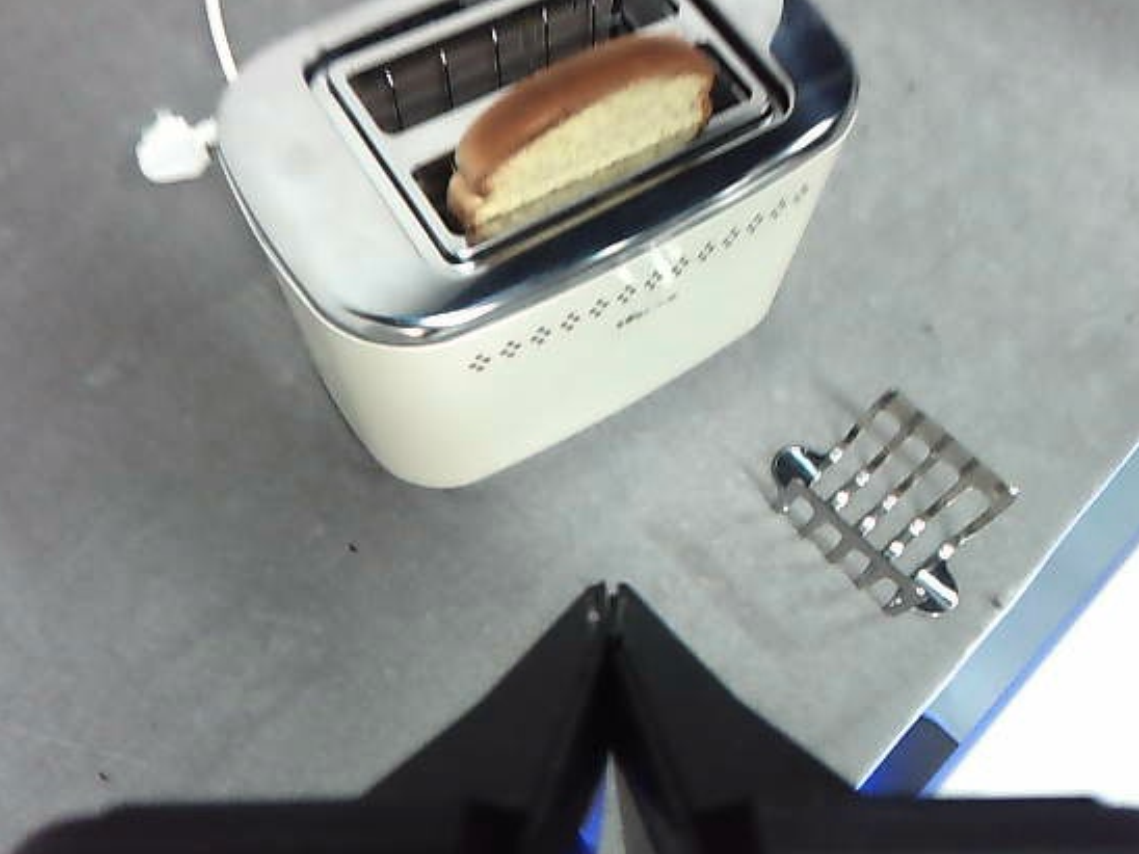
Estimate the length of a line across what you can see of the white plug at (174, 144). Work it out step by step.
True size: about 3.7 cm
Opposite edges: (168, 181), (180, 117)
Size in the image = sqrt((180 - 168)^2 + (181 - 117)^2) = 65 px
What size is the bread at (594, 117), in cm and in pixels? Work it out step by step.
True size: about 10.8 cm
Opposite edges: (450, 185), (712, 63)
Size in the image = sqrt((712 - 450)^2 + (185 - 63)^2) = 289 px
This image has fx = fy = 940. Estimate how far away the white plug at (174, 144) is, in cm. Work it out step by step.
Depth = focal length * true size / size in the image = 940 * 3.7 / 65 = 53.5 cm
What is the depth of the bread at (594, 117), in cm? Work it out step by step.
Depth = focal length * true size / size in the image = 940 * 10.8 / 289 = 35.1 cm
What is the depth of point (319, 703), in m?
0.445
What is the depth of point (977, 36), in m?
0.658
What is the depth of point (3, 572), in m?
0.459
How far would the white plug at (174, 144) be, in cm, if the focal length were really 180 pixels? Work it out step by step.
Depth = focal length * true size / size in the image = 180 * 3.7 / 65 = 10.2 cm
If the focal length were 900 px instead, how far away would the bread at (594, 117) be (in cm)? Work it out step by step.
Depth = focal length * true size / size in the image = 900 * 10.8 / 289 = 33.6 cm
